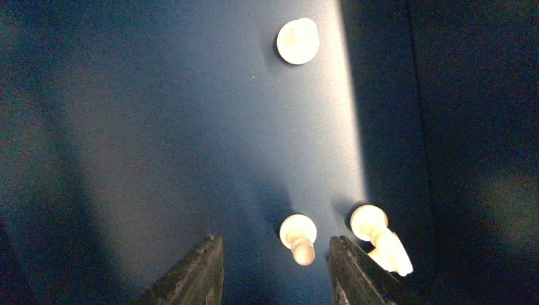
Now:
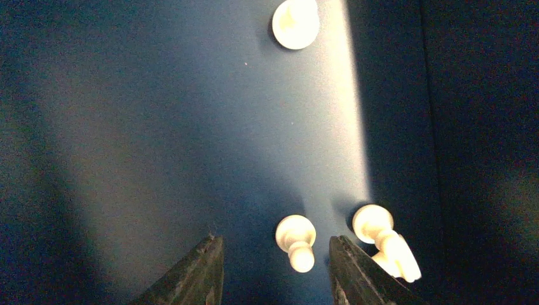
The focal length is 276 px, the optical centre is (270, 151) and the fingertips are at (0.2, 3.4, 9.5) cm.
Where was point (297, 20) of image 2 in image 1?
[299, 39]
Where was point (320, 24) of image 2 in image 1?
[319, 42]
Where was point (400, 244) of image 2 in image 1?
[393, 241]
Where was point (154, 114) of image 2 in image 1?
[161, 119]
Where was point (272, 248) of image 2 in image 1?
[275, 246]
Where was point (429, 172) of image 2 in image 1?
[420, 173]
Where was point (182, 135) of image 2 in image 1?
[188, 141]
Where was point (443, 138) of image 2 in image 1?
[433, 137]
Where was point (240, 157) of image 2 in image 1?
[244, 161]
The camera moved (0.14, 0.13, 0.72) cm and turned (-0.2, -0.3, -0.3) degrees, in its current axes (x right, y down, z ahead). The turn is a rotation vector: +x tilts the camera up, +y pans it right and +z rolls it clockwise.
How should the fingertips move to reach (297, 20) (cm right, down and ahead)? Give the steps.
Match in image 1: (299, 39)
Lens distortion: small, but the point shifts too little to triangulate reliably
Depth by eye: about 7.9 cm
Right of the camera = (x - centre x) * depth / focal length = (297 - 270) * 7.9 / 276 = 0.8 cm
Down from the camera = (y - centre y) * depth / focal length = (20 - 151) * 7.9 / 276 = -3.7 cm
Offset = (right, down, depth) - fingertips = (0.8, -3.7, 7.9) - (0.2, 3.4, 9.5) = (0.6, -7.1, -1.6) cm
Between the fingers? no
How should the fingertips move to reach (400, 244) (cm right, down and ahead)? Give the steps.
Match in image 1: (393, 241)
Lens distortion: small
Corrected for the turn = (393, 241) rotated by (0.2, 0.3, 0.3) degrees = (394, 241)
Shift in x = 394 - 400 = -6 px, too small to triangulate
Depth by eye: about 9.4 cm
Right of the camera = (x - centre x) * depth / focal length = (400 - 270) * 9.4 / 276 = 4.4 cm
Down from the camera = (y - centre y) * depth / focal length = (244 - 151) * 9.4 / 276 = 3.2 cm
Offset = (right, down, depth) - fingertips = (4.4, 3.2, 9.4) - (0.2, 3.4, 9.5) = (4.2, -0.2, -0.1) cm
Between the fingers? maybe
